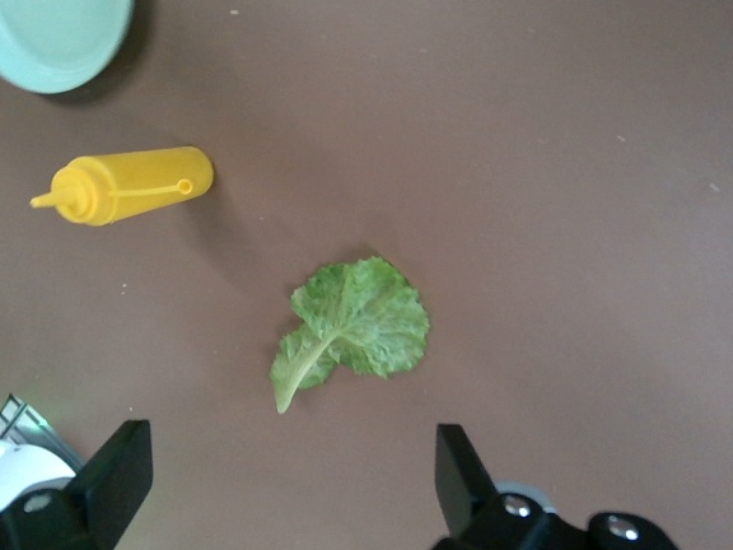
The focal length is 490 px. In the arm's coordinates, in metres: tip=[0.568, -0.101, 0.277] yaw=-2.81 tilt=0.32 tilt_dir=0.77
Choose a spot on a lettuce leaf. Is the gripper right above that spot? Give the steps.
Lettuce leaf: pixel (353, 329)
Where the gripper would land: (407, 247)
Offset right in the picture ≈ -0.044 m
Offset up in the picture ≈ -0.073 m
Picture right, in the arm's axes = (cos(yaw), sin(yaw)) = (cos(-2.81), sin(-2.81)) = (-0.946, -0.326)
Picture up, in the arm's axes = (-sin(yaw), cos(yaw)) = (0.326, -0.946)
Move = offset right * picture right + offset up * picture up = -0.044 * (-0.946, -0.326) + (-0.073) * (0.326, -0.946) = (0.018, 0.083) m
Target = tip + move = (0.568, -0.101) + (0.018, 0.083) = (0.586, -0.018) m
Distance to move = sqrt(0.018^2 + 0.083^2) = 0.085 m
Lined up (within 0.02 m)? 0.085 >= 0.02, so no
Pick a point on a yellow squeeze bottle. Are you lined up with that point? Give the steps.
Yellow squeeze bottle: pixel (130, 187)
Where the gripper would land: (407, 247)
Offset right in the picture ≈ -0.172 m
Offset up in the picture ≈ 0.061 m
Picture right, in the arm's axes = (cos(yaw), sin(yaw)) = (cos(-2.81), sin(-2.81)) = (-0.946, -0.326)
Picture up, in the arm's axes = (-sin(yaw), cos(yaw)) = (0.326, -0.946)
Move = offset right * picture right + offset up * picture up = -0.172 * (-0.946, -0.326) + 0.061 * (0.326, -0.946) = (0.183, -0.002) m
Target = tip + move = (0.568, -0.101) + (0.183, -0.002) = (0.751, -0.103) m
Distance to move = sqrt(0.183^2 + (-0.002)^2) = 0.183 m
Lined up (within 0.02 m)? 0.183 >= 0.02, so no
